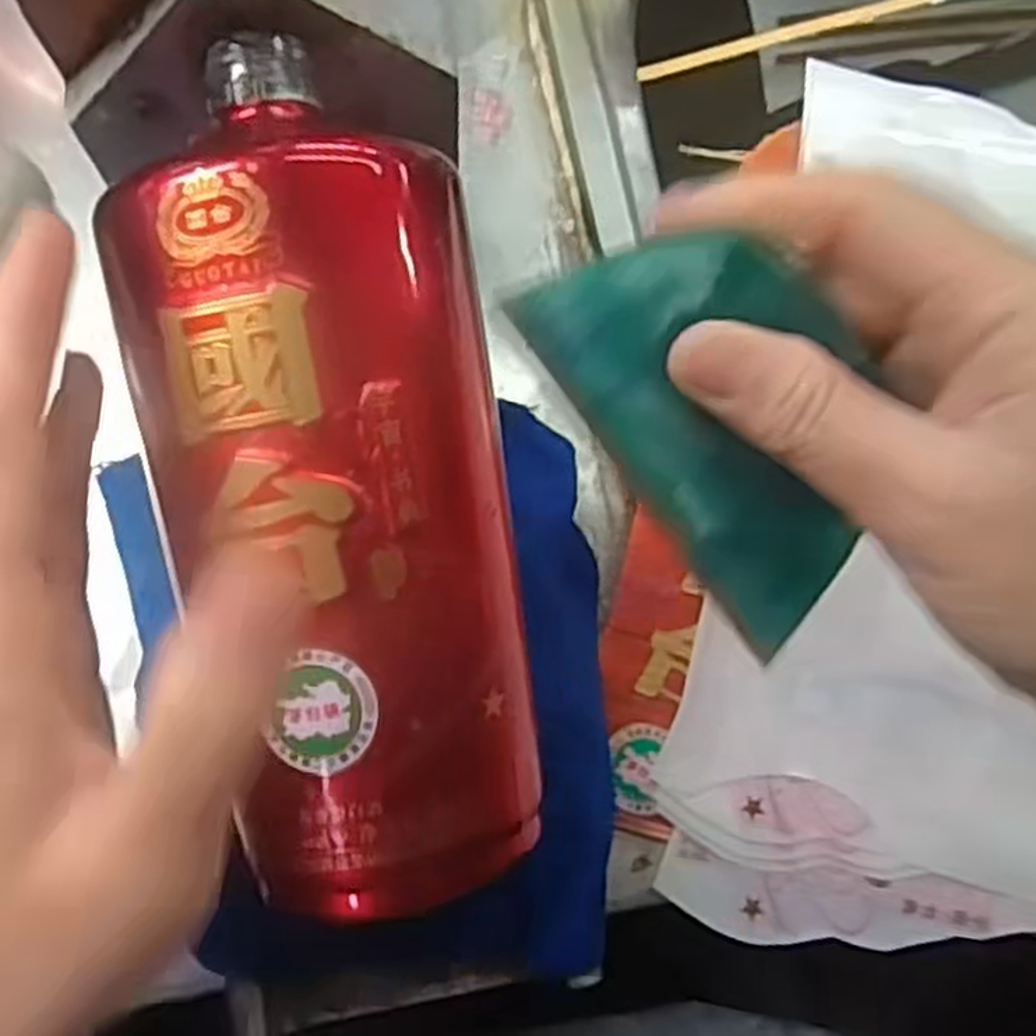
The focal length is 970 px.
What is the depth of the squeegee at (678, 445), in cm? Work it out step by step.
Opposite edges: (511, 296), (772, 659)
Actual span ≈ 9.6 cm
Span in pixels = √((772 − 511)² + (659 − 296)²) = 447 px
Distance = focal length × actual span ÷ span in pixels = 970 × 9.6 ÷ 447 = 20.8 cm
